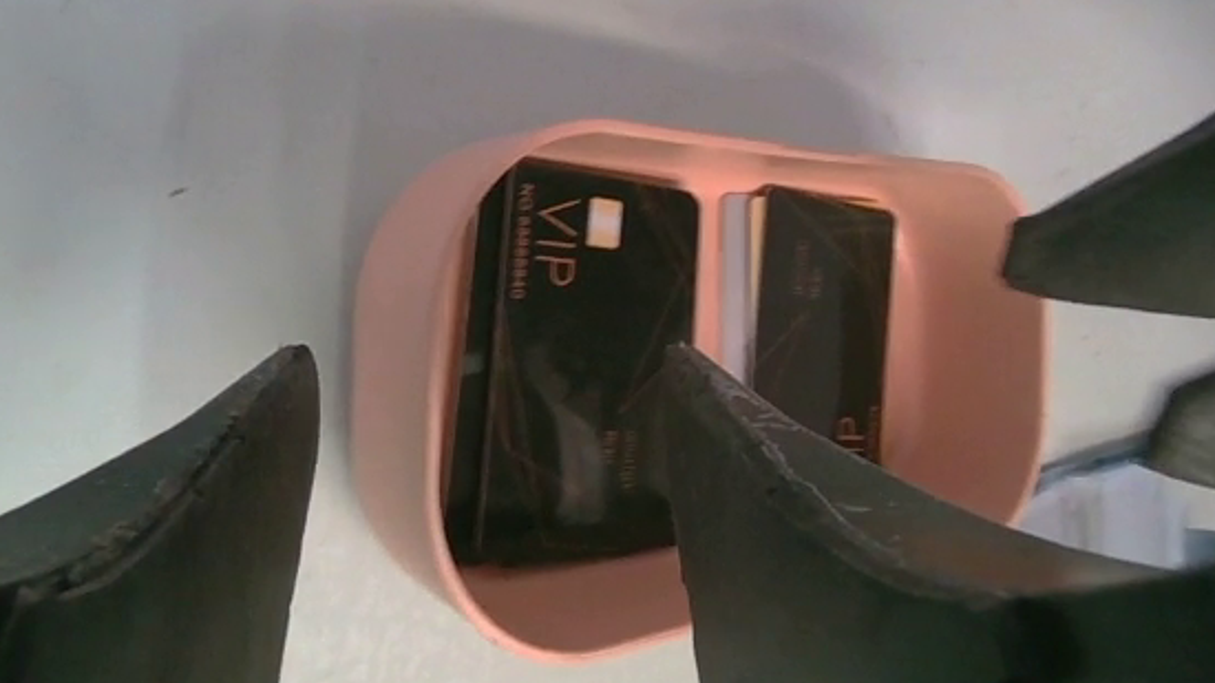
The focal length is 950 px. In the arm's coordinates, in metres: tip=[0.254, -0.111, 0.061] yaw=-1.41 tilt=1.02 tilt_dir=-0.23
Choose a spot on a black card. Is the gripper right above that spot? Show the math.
Black card: at (579, 290)
Spot straight below the gripper: (417, 357)
Error right in the image ≈ 0.051 m
Error up in the image ≈ 0.011 m
Image right, in the arm's axes = (cos(yaw), sin(yaw)) = (cos(-1.41), sin(-1.41)) = (0.160, -0.987)
Image up, in the arm's axes = (-sin(yaw), cos(yaw)) = (0.987, 0.160)
Move = error right * image right + error up * image up = 0.051 * (0.160, -0.987) + 0.011 * (0.987, 0.160) = (0.019, -0.049) m
Target = tip + move = (0.254, -0.111) + (0.019, -0.049) = (0.273, -0.160) m
Length of the move = sqrt(0.019^2 + (-0.049)^2) = 0.053 m
Lined up (within 0.02 m)? 0.053 >= 0.02, so no
